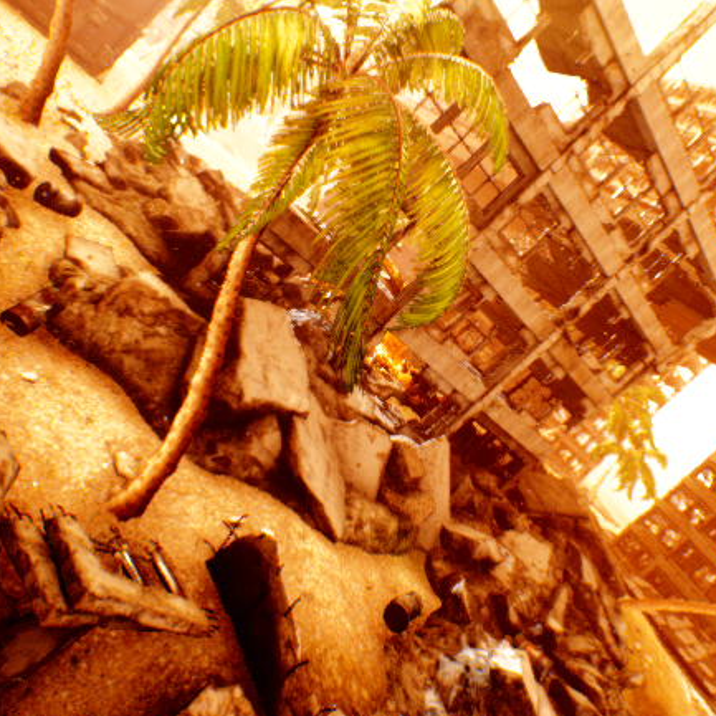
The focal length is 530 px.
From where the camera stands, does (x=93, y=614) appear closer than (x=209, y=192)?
Yes

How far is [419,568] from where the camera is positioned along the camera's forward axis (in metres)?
14.3

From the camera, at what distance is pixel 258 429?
11074 mm

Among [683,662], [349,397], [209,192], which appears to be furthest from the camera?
[683,662]

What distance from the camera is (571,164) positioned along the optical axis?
13.7m

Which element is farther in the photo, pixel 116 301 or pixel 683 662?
pixel 683 662

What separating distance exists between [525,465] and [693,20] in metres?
15.6

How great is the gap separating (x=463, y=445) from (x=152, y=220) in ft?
44.2

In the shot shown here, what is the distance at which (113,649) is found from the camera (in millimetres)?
6909

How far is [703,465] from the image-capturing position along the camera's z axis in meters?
45.1

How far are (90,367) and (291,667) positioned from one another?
6.36 m

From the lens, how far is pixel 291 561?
32.5 feet

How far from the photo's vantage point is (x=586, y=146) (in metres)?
13.5

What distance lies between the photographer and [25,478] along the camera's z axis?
7640mm

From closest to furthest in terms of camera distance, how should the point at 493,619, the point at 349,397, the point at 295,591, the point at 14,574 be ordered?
the point at 14,574 → the point at 295,591 → the point at 493,619 → the point at 349,397

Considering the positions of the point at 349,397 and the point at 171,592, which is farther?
the point at 349,397

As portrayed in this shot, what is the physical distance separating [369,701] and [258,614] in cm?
304

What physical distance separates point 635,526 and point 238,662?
156 ft

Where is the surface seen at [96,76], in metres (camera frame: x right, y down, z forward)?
(-14.14, -15.35, 27.92)

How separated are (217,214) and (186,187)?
1310 mm

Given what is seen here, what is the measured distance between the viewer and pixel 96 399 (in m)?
9.85

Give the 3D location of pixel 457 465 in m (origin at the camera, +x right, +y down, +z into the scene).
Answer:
(3.51, 3.61, 18.81)

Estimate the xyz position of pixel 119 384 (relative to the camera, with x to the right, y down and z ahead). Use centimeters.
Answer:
(-452, 43, 1058)
